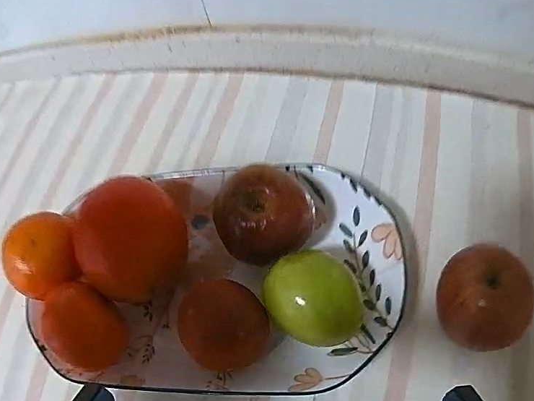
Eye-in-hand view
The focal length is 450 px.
Prompt: Checking: how far is the reddish apple at 486,294 from the green apple at 313,300?
A. 10 cm
B. 17 cm
Response: A

Prompt: teleop here, will the green apple at 313,300 fit between the pads at 7 cm open?
A. No
B. Yes
Response: B

Prompt: How far into the scene is the reddish apple at 486,294, counting from the camera?
A. 23 cm
B. 48 cm
Response: A

